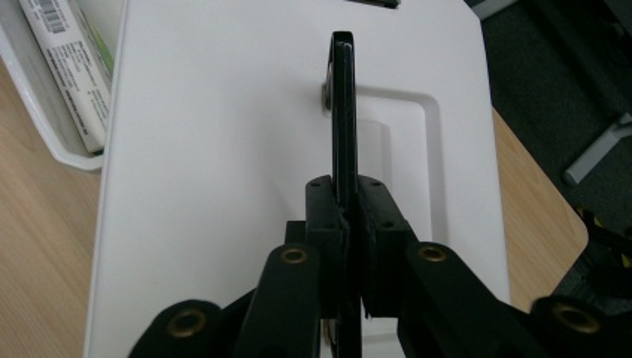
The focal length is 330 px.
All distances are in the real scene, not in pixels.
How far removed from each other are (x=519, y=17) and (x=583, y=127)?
551 millimetres

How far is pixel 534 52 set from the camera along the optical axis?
1.39m

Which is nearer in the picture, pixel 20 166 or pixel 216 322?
pixel 216 322

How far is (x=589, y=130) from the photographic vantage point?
137.3cm

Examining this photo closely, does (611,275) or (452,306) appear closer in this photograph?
(452,306)

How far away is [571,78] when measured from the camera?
1.41 m

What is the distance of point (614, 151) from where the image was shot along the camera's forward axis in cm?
140.5

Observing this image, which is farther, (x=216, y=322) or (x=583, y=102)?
(x=583, y=102)

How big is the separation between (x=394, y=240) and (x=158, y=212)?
12.4cm

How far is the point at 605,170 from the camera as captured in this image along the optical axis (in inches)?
53.95

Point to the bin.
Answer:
(46, 112)

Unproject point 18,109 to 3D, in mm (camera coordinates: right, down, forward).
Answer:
(-280, -65, 304)

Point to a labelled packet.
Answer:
(64, 67)

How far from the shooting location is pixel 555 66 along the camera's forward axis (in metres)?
1.40

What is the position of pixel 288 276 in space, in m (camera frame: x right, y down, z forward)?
(-0.005, 0.019, 0.064)

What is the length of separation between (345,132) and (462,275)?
5.0 centimetres

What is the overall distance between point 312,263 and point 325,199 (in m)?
0.03

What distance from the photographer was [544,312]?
56mm

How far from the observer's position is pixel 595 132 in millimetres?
1380

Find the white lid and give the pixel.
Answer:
[225, 149]
